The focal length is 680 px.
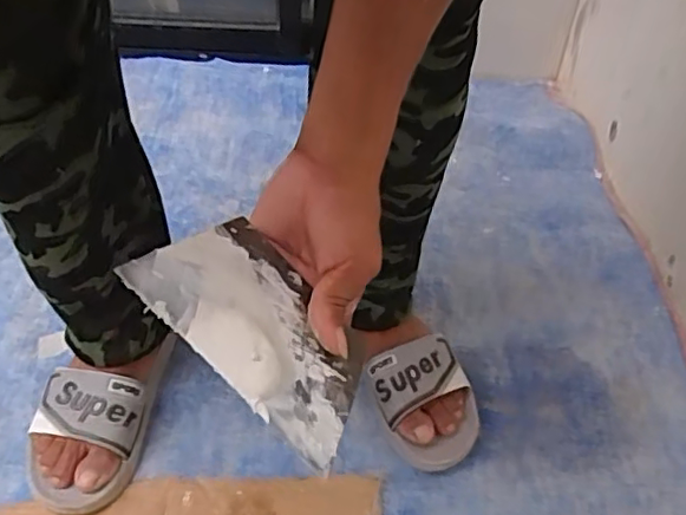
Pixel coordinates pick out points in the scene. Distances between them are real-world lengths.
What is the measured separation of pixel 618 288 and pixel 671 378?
164mm

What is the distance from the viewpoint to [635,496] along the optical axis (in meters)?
0.697

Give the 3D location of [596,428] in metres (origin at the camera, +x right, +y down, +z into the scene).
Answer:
(0.291, 0.196, 0.768)

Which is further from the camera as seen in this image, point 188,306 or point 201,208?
point 201,208

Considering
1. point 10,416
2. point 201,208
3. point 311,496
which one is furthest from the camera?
point 201,208

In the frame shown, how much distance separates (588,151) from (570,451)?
0.659m

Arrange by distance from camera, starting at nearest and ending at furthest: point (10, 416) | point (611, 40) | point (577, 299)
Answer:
point (10, 416), point (577, 299), point (611, 40)

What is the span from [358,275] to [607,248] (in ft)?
2.452

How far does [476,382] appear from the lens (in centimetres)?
80.0

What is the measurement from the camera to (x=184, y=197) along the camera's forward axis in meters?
1.085

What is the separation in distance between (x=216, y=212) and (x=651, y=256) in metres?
0.661

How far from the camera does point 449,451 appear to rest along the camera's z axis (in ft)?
2.367

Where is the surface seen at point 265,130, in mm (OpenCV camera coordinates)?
(-142, -233, 1248)

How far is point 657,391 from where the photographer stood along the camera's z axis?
2.691ft

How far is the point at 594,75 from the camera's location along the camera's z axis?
4.123 ft

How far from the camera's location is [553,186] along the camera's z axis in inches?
45.54

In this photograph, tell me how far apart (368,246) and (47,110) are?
287mm

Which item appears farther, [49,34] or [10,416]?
[10,416]

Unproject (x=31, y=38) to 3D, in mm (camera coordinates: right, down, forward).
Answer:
(-211, -148, 466)

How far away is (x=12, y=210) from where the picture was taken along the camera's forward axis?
22.71 inches

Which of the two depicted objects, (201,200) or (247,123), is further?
(247,123)

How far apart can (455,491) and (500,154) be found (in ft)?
2.294

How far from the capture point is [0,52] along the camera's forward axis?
17.98 inches
